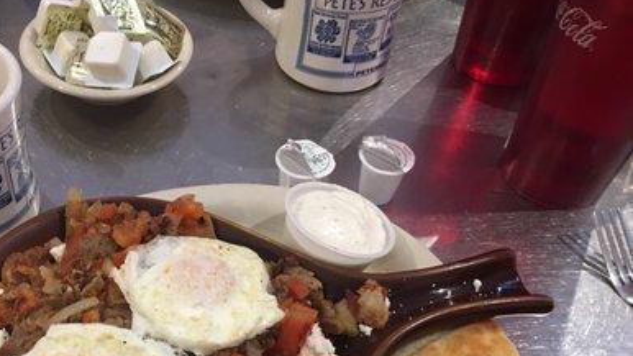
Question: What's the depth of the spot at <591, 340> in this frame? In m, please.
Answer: 0.63 m

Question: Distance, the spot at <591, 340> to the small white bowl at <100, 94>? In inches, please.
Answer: 13 in

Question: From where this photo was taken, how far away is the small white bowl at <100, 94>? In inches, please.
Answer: 28 in

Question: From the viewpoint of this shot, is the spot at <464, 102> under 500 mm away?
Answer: no

